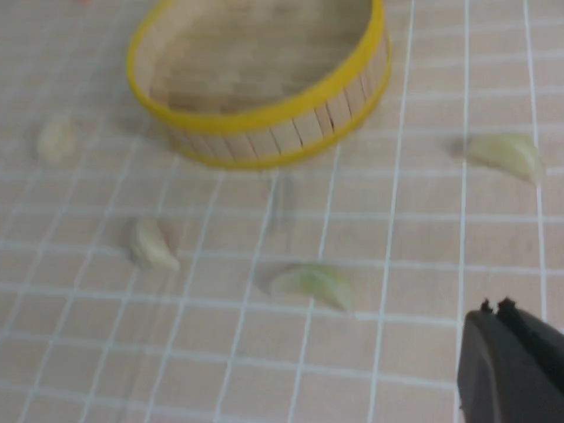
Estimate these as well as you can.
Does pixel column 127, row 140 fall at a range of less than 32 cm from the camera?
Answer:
No
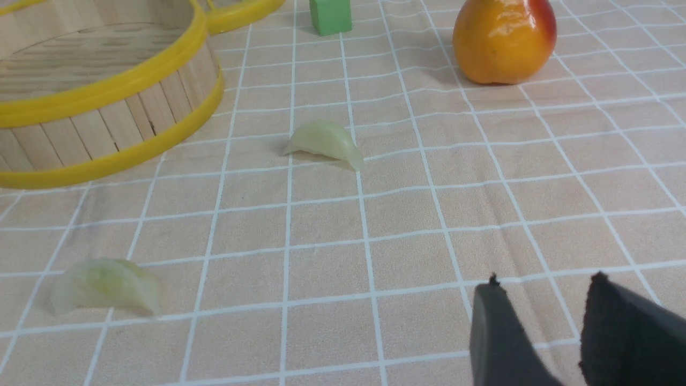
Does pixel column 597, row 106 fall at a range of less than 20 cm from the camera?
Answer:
No
